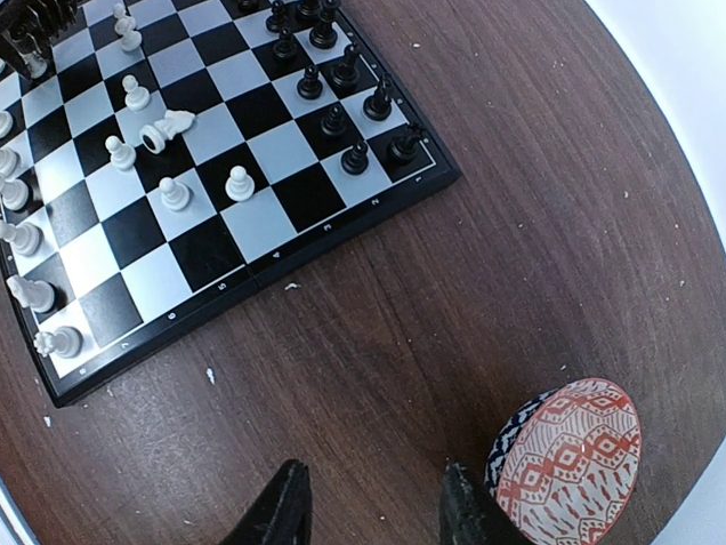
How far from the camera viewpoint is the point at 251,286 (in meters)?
0.197

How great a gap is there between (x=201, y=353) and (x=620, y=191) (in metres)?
0.353

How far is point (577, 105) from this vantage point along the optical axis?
294 millimetres

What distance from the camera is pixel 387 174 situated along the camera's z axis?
0.732 feet

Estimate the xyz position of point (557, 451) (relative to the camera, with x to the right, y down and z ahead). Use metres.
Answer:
(0.134, 0.124, 0.226)

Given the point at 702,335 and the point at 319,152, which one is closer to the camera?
the point at 319,152

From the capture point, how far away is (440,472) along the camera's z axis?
0.218 meters

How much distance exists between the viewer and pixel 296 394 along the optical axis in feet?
0.684

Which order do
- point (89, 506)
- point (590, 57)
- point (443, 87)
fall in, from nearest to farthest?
point (89, 506) → point (443, 87) → point (590, 57)

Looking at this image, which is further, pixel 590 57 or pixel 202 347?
pixel 590 57

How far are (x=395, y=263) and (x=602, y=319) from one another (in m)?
0.176

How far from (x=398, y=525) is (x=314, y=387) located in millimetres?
106

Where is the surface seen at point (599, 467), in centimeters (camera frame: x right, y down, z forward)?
(16.2, 13.5, 20.9)

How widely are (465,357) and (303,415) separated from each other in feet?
0.344

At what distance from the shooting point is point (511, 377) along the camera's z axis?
0.238 m

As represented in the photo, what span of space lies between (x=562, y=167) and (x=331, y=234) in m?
0.199

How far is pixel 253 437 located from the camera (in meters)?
0.200

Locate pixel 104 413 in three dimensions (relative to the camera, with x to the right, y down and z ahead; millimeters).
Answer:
(-151, 82, 181)

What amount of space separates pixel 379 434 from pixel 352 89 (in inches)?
8.34

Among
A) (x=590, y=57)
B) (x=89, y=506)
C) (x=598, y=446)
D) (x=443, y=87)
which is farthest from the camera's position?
(x=590, y=57)

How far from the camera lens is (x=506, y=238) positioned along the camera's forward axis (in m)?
0.253

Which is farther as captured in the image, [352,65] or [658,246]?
[658,246]

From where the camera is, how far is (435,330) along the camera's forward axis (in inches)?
9.13
